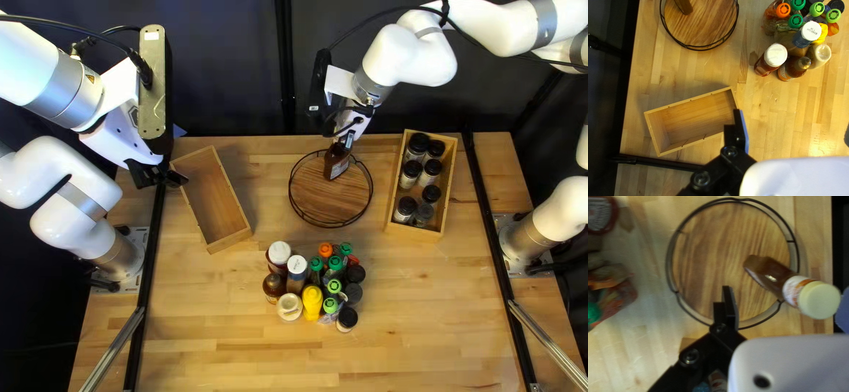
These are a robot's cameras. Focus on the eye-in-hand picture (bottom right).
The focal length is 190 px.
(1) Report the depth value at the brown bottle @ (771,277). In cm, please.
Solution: Its depth is about 25 cm.
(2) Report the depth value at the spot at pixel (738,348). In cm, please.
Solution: Its depth is about 9 cm.
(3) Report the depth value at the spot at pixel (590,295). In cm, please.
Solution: Its depth is about 27 cm.
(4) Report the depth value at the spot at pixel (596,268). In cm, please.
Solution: Its depth is about 32 cm.
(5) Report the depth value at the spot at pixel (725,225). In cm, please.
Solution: Its depth is about 35 cm.
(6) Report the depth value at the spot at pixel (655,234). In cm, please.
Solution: Its depth is about 37 cm.
